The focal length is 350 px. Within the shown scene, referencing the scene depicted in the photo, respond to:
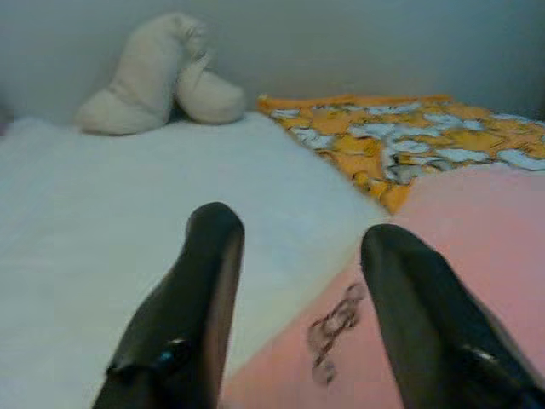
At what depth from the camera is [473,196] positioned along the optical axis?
30.9cm

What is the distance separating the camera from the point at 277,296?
384 mm

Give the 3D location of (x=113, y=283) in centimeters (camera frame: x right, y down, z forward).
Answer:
(-18.8, 9.0, 40.3)

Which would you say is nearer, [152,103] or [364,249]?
[364,249]

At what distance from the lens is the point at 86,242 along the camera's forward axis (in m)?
0.48

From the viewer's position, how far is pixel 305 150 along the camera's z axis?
832 millimetres

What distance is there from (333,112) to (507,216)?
0.91 m

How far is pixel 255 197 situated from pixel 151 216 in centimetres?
17.6

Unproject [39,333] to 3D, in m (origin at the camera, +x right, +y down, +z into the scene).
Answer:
(-0.228, 0.123, 0.335)

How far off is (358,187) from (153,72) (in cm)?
65.1

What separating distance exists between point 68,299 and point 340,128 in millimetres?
777

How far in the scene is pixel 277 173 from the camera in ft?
2.33

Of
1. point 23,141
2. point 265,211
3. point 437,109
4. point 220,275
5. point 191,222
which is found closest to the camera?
point 220,275

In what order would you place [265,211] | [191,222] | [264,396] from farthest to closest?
[265,211] > [264,396] > [191,222]

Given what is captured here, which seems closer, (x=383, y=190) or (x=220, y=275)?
(x=220, y=275)

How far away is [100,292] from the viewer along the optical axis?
387 mm

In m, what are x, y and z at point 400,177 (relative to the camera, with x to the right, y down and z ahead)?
(0.228, -0.051, 0.641)

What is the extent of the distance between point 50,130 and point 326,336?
1.06 meters

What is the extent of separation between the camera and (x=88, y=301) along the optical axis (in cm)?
37.6

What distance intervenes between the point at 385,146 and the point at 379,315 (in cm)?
79.4

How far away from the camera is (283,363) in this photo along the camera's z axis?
0.675 ft

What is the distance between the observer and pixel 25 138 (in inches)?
35.84
